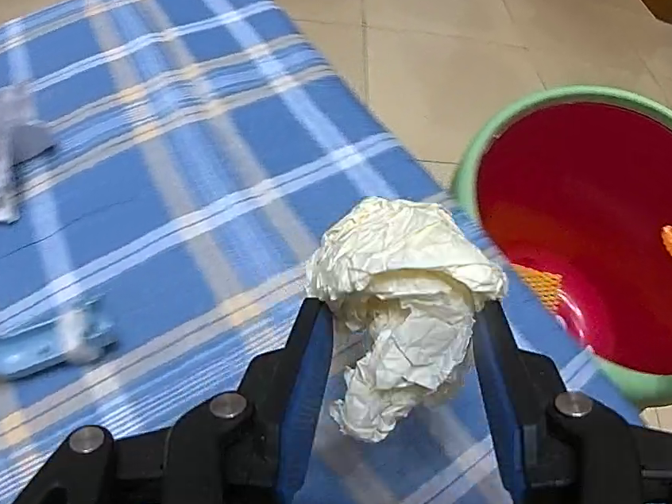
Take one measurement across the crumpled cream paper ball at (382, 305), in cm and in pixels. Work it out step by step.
True span ≈ 5.0 cm
Edge pixels: (322, 237), (452, 384)
Apparent span = √((452 − 322)² + (384 − 237)²) = 196 px
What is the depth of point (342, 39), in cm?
126.0
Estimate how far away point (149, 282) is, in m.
0.18
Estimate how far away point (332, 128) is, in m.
0.26
